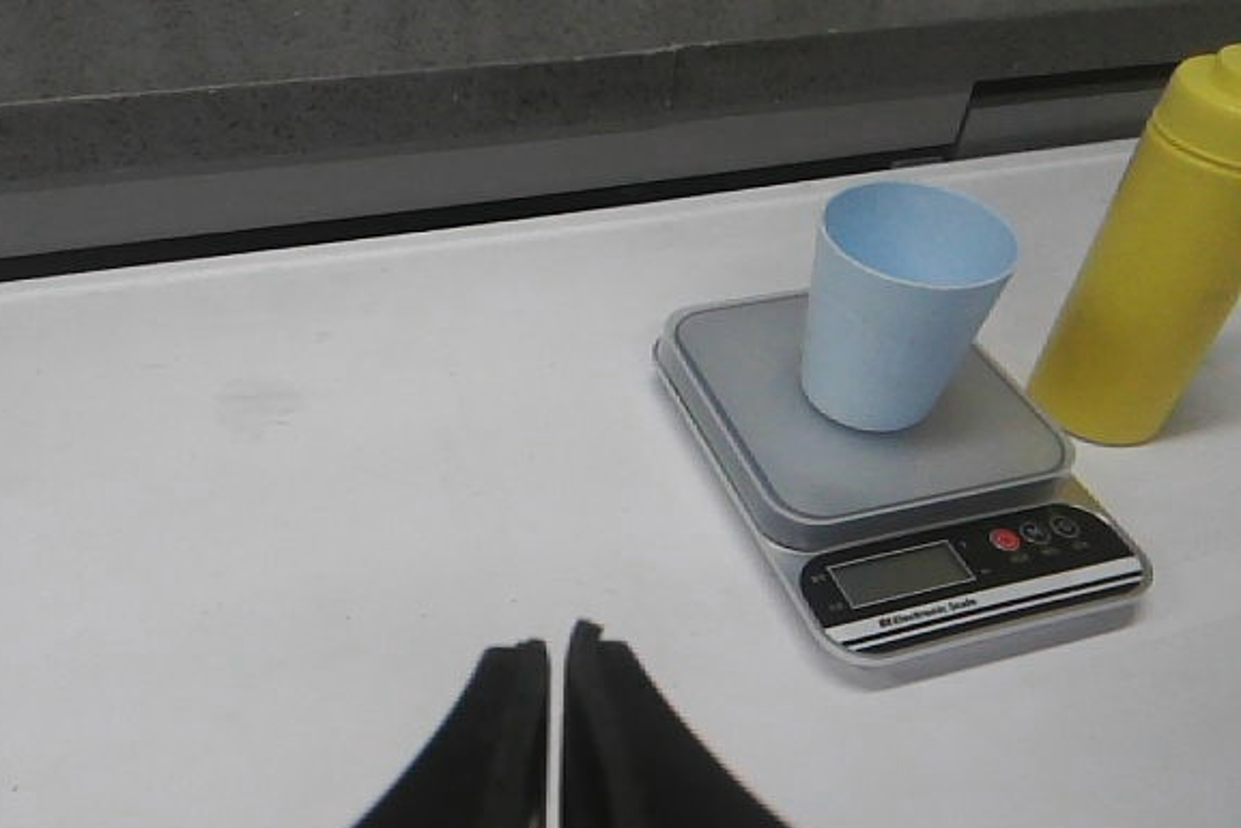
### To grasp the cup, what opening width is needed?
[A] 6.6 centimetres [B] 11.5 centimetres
[A] 6.6 centimetres

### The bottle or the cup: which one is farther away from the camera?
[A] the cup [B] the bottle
[B] the bottle

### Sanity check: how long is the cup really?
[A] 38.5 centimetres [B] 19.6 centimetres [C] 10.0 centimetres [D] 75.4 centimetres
[C] 10.0 centimetres

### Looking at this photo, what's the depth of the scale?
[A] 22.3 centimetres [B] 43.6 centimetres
[B] 43.6 centimetres

